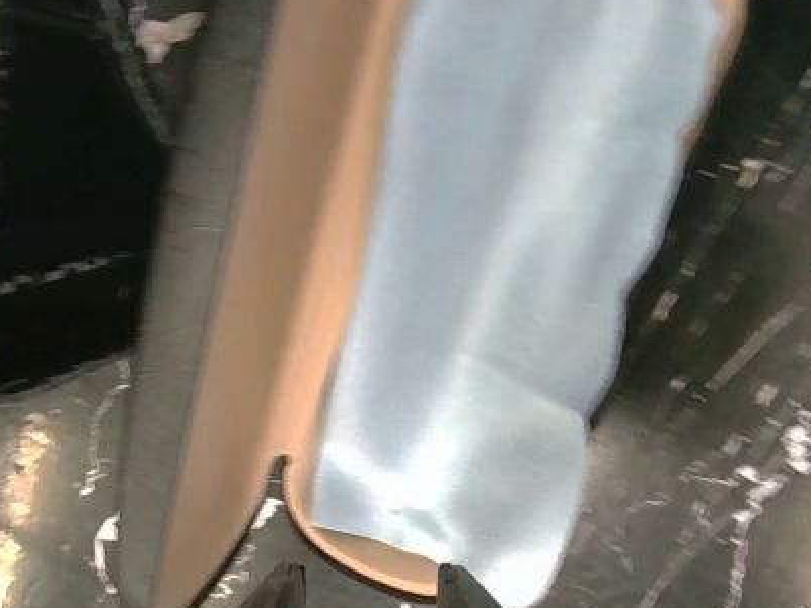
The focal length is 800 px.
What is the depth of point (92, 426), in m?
0.24
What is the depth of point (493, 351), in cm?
18.5
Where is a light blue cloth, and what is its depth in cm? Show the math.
Location: (558, 65)
Edge pixels: (372, 227), (625, 292)
Size in pixels = sqrt((625 - 372)^2 + (292 - 227)^2) = 261 px
Physical size ≈ 5.8 cm
Depth = focal length * physical size / size in pixels = 800 * 5.8 / 261 = 17.8 cm
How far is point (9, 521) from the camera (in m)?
0.27
